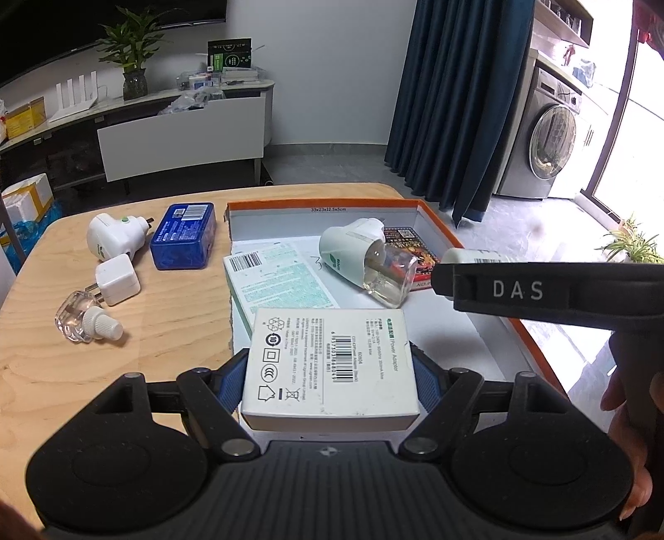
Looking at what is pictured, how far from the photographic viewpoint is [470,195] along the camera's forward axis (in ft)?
3.46

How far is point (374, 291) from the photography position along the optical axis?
0.919ft

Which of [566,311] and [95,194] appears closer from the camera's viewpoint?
[566,311]

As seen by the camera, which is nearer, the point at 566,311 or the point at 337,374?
the point at 566,311

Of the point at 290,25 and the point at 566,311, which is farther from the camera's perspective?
the point at 290,25

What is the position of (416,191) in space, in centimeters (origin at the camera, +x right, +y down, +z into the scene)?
(40.2, -42.8, 135.3)

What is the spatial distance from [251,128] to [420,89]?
2.629ft

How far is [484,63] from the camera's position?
2.713 feet

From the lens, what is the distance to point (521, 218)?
1405 mm

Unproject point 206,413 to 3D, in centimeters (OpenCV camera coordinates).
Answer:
(-3.3, 3.4, 7.2)

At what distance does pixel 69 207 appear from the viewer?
1.00 metres

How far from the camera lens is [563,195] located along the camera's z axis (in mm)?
1782

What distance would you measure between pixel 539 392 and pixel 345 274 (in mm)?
221

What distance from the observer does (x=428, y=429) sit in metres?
0.07

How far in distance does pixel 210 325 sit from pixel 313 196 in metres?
0.26

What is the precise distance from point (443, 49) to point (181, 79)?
1082 mm

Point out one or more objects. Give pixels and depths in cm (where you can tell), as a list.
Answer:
- white power adapter box [330,361]: 13.1 cm
- white charger cube [116,279]: 23.7 cm
- clear refill bottle [84,323]
- wooden table [125,354]: 21.2 cm
- orange-rimmed tray [323,206]: 33.0 cm
- blue tin [184,234]: 28.3 cm

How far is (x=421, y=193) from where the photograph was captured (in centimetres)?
135.7
